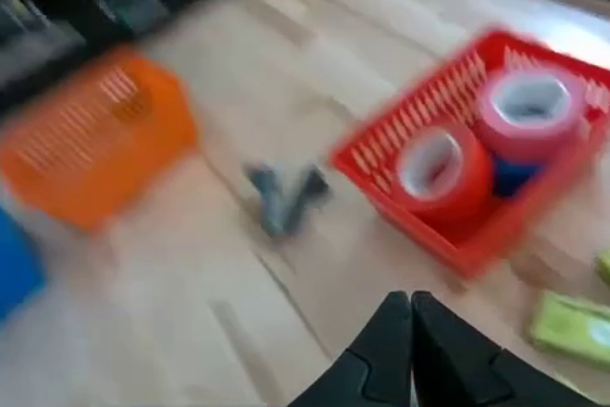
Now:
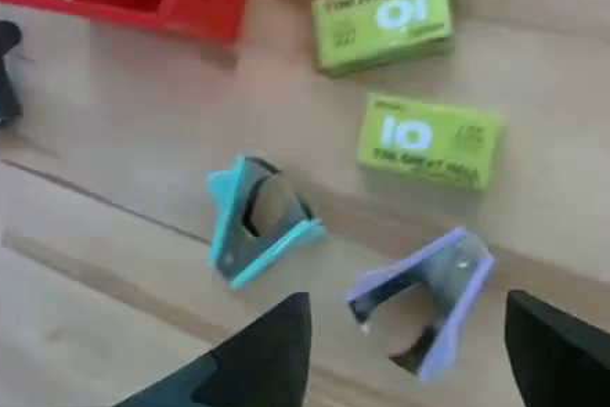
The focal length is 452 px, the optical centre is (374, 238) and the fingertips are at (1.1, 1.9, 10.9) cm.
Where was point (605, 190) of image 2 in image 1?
out of view
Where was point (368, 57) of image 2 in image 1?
[570, 349]
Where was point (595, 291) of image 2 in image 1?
out of view
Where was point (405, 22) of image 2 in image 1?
out of view
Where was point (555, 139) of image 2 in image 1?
out of view
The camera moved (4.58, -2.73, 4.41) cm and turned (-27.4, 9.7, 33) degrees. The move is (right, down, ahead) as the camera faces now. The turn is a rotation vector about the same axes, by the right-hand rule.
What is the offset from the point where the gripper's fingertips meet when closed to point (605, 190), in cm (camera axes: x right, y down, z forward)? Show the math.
Same point in image 1: out of view, so can't triangulate
Depth by eye ~ 16.5 cm
Right of the camera = (x - centre x) * depth / focal length = (605 - 374) * 16.5 / 452 = 8.4 cm
Down from the camera = (y - centre y) * depth / focal length = (190 - 238) * 16.5 / 452 = -1.8 cm
Offset = (right, down, depth) - fingertips = (8.4, -1.8, 16.5) - (1.1, 1.9, 10.9) = (7.3, -3.7, 5.6) cm
Between the fingers? no
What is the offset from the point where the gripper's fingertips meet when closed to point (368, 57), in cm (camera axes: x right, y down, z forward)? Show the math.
Same point in image 1: (570, 349)
Lens distortion: small
Without the rotation = (570, 349) rotated by (27.4, -9.7, -33) degrees = (461, 36)
Shift in x = 461 - 368 = 93 px
Pixels from centre = 461 - 374 = 87 px
Depth = (focal length * move right - pixels from centre * move ahead) / shift = (452 * 4.58 - 87 * 4.41) / 93 = (2070.16 - 383.67) / 93 = 1686.49 / 93 = 18.1 cm
Right of the camera = (x - centre x) * depth / focal length = (368 - 374) * 18.1 / 452 = -0.2 cm
Down from the camera = (y - centre y) * depth / focal length = (57 - 238) * 18.1 / 452 = -7.2 cm
Offset = (right, down, depth) - fingertips = (-0.2, -7.2, 18.1) - (1.1, 1.9, 10.9) = (-1.3, -9.1, 7.2) cm
Between the fingers? no
